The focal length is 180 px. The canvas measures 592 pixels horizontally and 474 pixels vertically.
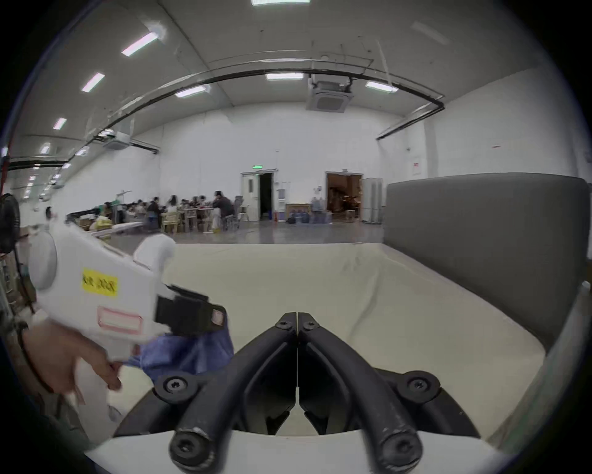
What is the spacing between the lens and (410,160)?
6685 millimetres

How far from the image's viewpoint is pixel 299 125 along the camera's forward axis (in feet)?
21.307

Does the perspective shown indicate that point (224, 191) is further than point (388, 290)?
Yes

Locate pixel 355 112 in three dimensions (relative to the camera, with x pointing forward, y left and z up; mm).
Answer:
(6356, -2702, 5664)

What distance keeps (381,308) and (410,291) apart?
8.02 inches

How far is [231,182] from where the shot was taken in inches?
270.91

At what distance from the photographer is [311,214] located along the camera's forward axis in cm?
663.5

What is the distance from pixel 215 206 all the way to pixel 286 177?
3.403 metres

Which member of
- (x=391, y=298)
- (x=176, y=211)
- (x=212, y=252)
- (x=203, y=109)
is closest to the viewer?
(x=391, y=298)

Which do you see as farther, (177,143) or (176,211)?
(177,143)

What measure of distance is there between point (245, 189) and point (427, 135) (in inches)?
329.13

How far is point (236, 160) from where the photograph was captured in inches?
264.01

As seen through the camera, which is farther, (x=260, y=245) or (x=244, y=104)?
(x=244, y=104)

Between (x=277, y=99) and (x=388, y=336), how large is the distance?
837.2cm

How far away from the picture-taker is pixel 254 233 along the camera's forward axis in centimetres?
494.3

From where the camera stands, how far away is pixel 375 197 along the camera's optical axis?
6.257 m

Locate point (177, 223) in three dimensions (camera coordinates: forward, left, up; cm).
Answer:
(476.5, 376.7, 44.3)

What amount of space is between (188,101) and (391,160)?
30.725 feet

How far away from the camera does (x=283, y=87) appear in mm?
5077

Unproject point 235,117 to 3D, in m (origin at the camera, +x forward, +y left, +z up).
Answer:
(6.273, 2.675, 5.291)

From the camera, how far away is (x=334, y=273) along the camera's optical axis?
838 mm

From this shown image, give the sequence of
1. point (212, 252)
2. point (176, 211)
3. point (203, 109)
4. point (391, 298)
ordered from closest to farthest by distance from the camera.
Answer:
point (391, 298) → point (212, 252) → point (176, 211) → point (203, 109)

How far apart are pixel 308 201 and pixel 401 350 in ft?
23.156
